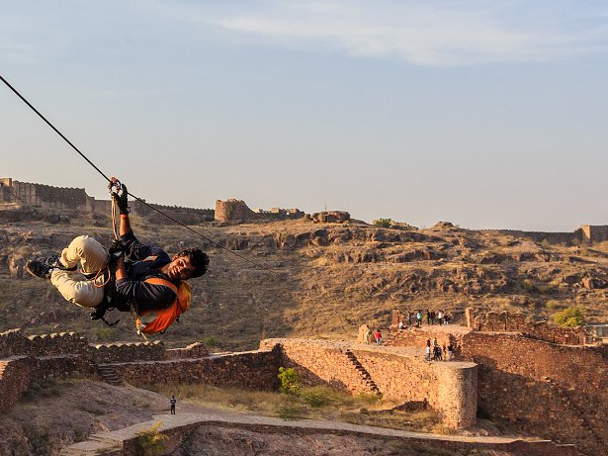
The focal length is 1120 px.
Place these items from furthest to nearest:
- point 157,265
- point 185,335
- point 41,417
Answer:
point 185,335, point 41,417, point 157,265

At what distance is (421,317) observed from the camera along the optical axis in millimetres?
38530

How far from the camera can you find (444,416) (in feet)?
95.1

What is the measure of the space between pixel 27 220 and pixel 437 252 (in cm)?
1980

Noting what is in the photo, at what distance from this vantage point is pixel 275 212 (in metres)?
64.8

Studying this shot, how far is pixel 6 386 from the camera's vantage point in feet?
78.6

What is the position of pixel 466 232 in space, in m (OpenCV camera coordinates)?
(9.29, 0.29, 63.86)

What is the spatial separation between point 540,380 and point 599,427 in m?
2.15

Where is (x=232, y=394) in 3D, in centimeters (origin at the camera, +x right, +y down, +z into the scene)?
(-188, 439, 2944)

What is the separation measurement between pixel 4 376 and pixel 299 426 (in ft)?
22.3

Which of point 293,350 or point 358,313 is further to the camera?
point 358,313

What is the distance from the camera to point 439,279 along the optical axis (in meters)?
49.1

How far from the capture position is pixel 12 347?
25974 mm

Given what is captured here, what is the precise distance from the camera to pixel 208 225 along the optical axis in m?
61.8

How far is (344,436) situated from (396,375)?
4.55 meters

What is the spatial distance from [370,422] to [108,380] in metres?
6.68

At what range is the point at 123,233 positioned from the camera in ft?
38.5

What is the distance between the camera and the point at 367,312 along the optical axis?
45.4 m

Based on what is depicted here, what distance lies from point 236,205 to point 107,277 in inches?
2083

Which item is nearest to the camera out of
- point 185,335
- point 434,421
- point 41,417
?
point 41,417

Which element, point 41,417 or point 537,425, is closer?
point 41,417

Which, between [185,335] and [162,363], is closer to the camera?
[162,363]

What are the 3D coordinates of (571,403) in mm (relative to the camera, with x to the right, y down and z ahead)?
(7319, 4781, 30412)
